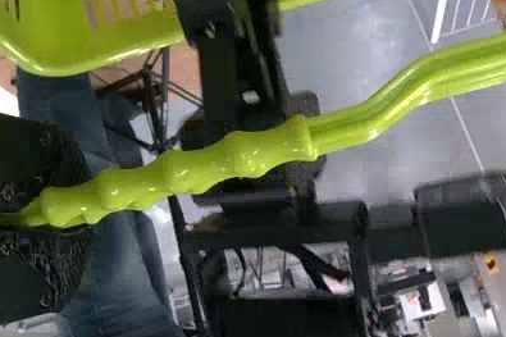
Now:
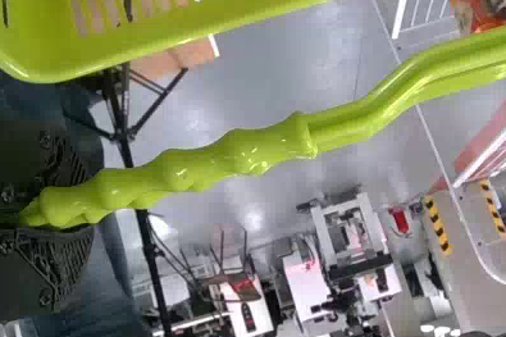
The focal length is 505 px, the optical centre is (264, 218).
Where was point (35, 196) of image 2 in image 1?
on the gripper
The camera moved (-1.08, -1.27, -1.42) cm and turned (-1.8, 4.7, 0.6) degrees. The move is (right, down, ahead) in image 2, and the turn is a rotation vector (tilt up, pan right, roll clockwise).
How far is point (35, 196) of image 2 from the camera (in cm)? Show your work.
In image 1: it moves with the camera, so can't triangulate
Estimated depth: about 17.6 cm
